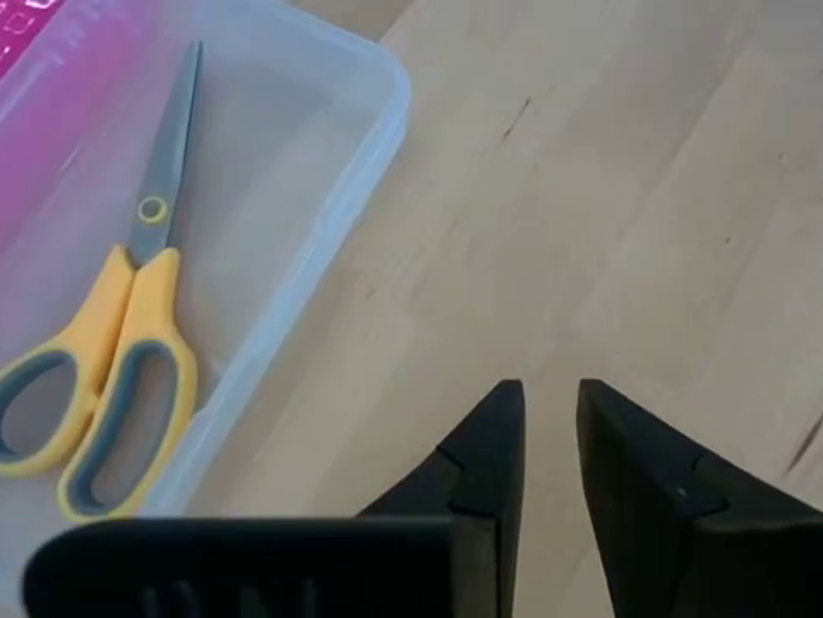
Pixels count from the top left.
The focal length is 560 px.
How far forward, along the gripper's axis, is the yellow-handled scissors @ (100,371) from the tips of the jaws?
Approximately 86 millimetres.
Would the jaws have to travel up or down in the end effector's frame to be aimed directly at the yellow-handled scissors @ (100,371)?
Down.
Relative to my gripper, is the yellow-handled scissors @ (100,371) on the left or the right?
Left.
